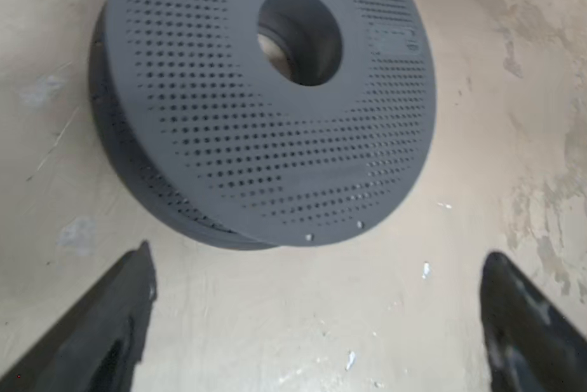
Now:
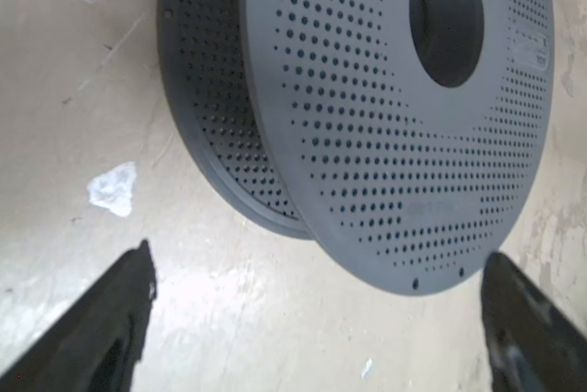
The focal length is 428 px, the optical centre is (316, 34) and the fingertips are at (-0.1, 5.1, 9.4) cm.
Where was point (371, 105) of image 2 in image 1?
[233, 109]
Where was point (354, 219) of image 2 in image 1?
[235, 192]
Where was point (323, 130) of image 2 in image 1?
[191, 133]
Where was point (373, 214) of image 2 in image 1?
[253, 186]
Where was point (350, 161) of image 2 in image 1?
[222, 151]
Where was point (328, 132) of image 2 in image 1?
[196, 134]
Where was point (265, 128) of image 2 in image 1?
[141, 140]
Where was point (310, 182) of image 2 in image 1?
[187, 170]
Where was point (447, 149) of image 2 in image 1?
[320, 130]
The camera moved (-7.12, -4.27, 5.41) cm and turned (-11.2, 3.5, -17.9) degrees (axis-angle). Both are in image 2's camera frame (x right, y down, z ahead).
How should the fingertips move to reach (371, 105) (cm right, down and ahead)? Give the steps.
In image 1: (233, 109)
Lens distortion: small
With the camera's turn undone = (233, 109) rotated by (11.2, -3.5, 17.9) degrees = (200, -7)
Shift in x = 200 - 371 = -171 px
Pixels from centre = 200 - 316 = -116 px
Depth = (focal length · move right - pixels from centre · move ahead) / shift = (428 · (-7.12) - (-116) · 5.41) / (-171) = (-3047.36 - (-627.56)) / (-171) = -2419.8 / (-171) = 14.2 cm
Right of the camera ≈ 1.8 cm
Down from the camera ≈ 2.2 cm
From the fingertips = (right, down, depth) - fingertips = (1.8, 2.2, 14.2) - (-0.1, 5.1, 9.4) = (1.9, -2.9, 4.8) cm
Between the fingers? no
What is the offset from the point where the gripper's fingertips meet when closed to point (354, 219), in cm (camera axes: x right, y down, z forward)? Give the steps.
In image 1: (235, 192)
Lens distortion: small
With the camera's turn undone = (235, 192) rotated by (11.2, -3.5, 17.9) degrees = (181, 70)
Shift in x = 181 - 354 = -173 px
Pixels from centre = 181 - 316 = -135 px
Depth = (focal length · move right - pixels from centre · move ahead) / shift = (428 · (-7.12) - (-135) · 5.41) / (-173) = (-3047.36 - (-730.35)) / (-173) = -2317.01 / (-173) = 13.4 cm
Right of the camera ≈ 1.2 cm
Down from the camera ≈ 5.4 cm
From the fingertips = (right, down, depth) - fingertips = (1.2, 5.4, 13.4) - (-0.1, 5.1, 9.4) = (1.3, 0.3, 4.0) cm
Between the fingers? no
